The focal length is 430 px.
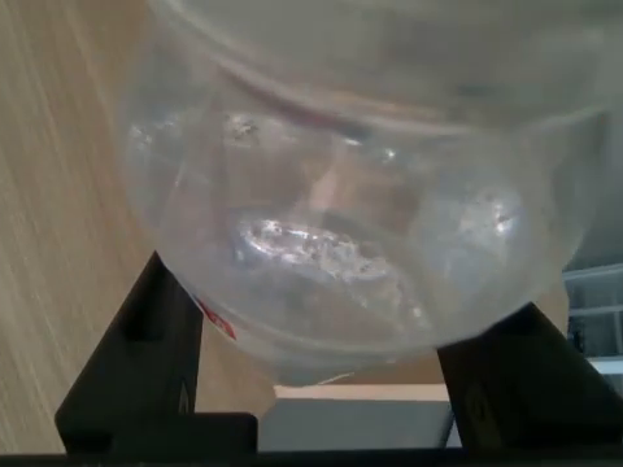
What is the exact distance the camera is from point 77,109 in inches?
14.13

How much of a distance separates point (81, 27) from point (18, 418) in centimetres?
34.8

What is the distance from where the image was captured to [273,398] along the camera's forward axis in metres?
0.466

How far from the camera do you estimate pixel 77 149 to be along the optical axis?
0.349m

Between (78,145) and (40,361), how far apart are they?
0.183m

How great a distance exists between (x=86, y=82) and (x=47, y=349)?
0.800ft

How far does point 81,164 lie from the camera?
349 millimetres

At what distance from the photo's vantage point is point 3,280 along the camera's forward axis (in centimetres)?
27.7

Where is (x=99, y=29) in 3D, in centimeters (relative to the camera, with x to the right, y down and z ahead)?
(-21.4, -20.7, 40.1)

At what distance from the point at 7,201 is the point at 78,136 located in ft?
0.298

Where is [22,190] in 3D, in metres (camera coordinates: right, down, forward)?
(-0.222, -0.034, 0.301)

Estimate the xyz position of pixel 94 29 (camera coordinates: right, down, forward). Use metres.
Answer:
(-0.217, -0.205, 0.396)

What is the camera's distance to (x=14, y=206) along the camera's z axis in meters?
0.294

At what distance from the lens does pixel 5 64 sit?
31.2 centimetres

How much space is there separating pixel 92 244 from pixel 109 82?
17.0cm

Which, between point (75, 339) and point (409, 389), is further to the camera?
point (409, 389)

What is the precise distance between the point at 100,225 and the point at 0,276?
0.092m

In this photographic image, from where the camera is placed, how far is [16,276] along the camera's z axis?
0.934 ft

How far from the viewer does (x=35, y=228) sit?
0.995 ft
